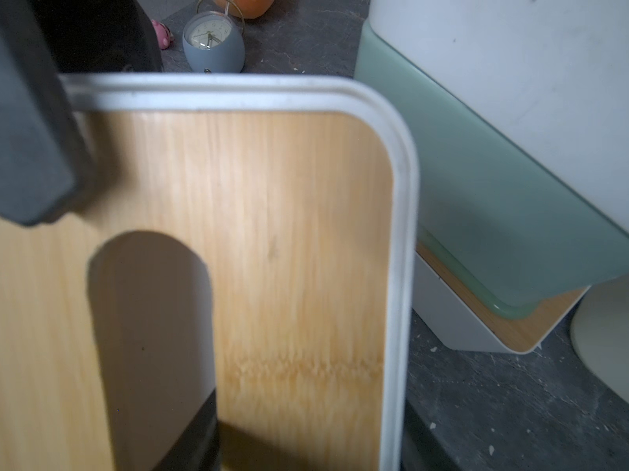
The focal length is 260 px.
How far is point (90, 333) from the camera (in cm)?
6.6
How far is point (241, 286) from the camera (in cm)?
6.1
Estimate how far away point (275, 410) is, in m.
0.06
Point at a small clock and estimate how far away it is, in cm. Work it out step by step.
Pixel: (212, 35)
Opposite edges: (182, 37), (241, 36)
Span in pixels = sqrt((241 - 182)^2 + (37 - 36)^2) = 59 px
Physical span ≈ 8.3 cm
Depth = focal length * physical span / span in pixels = 260 * 8.3 / 59 = 36.6 cm
